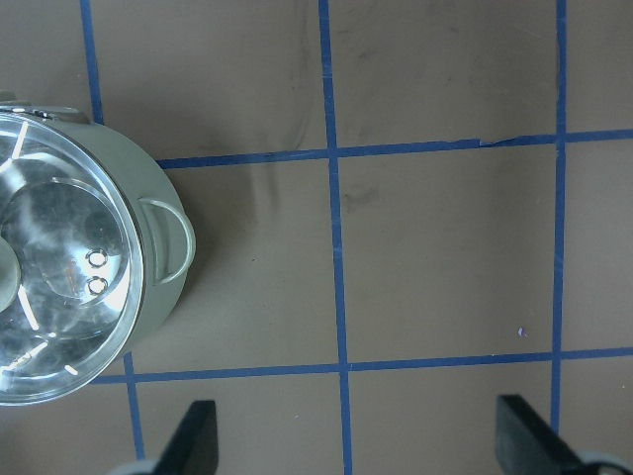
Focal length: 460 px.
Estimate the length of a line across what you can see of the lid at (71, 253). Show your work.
Actual size: about 21.0 cm
Endpoints: (71, 141), (71, 390)
Apparent size = 390 - 141 = 249 px
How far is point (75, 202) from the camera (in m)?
0.434
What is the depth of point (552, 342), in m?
0.506
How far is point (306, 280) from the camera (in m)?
0.501
